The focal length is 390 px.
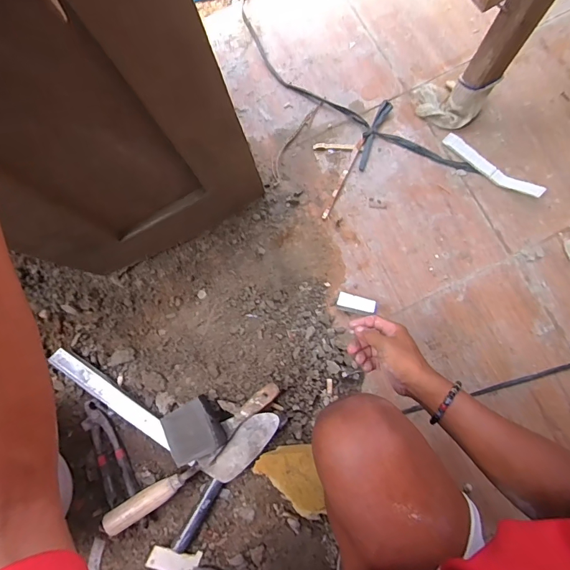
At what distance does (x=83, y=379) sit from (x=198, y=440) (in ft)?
0.733

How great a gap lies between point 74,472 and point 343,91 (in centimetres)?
87.6

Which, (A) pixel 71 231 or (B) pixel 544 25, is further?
(B) pixel 544 25

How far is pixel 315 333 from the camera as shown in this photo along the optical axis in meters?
0.719

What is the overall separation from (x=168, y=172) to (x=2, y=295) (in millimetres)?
388

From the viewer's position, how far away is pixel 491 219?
0.745 m

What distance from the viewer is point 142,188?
592 mm

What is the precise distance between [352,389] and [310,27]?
2.513 ft

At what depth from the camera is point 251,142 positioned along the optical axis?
82.7 cm

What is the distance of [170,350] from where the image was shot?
69.5 cm

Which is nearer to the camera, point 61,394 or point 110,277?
point 61,394

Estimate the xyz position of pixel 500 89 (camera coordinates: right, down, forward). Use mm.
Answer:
(422, -383, 769)

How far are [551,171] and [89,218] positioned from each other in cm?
81.0

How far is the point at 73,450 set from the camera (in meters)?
0.663

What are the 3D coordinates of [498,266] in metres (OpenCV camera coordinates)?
(0.390, -0.033, 0.717)

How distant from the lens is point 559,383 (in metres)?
0.675

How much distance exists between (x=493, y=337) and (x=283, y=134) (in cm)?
56.2

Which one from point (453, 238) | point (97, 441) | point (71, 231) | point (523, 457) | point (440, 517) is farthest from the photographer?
point (453, 238)

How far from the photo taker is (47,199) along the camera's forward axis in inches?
19.49

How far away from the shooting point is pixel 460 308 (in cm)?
71.5

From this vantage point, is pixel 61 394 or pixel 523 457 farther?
pixel 61 394

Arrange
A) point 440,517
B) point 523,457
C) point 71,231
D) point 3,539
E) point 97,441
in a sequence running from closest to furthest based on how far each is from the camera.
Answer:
1. point 3,539
2. point 440,517
3. point 523,457
4. point 71,231
5. point 97,441

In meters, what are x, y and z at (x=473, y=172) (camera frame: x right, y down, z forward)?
(0.363, -0.216, 0.755)
